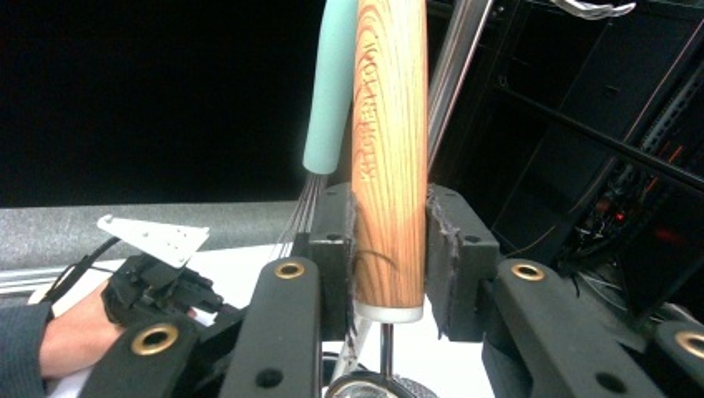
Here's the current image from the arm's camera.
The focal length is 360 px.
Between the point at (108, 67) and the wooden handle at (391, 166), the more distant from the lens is the point at (108, 67).
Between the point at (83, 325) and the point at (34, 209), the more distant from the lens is the point at (34, 209).
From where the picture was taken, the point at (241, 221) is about one hundred forty-two centimetres away.
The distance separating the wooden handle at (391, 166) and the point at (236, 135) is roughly one hundred thirty-one centimetres.
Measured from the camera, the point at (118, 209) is one hundred thirty centimetres away.
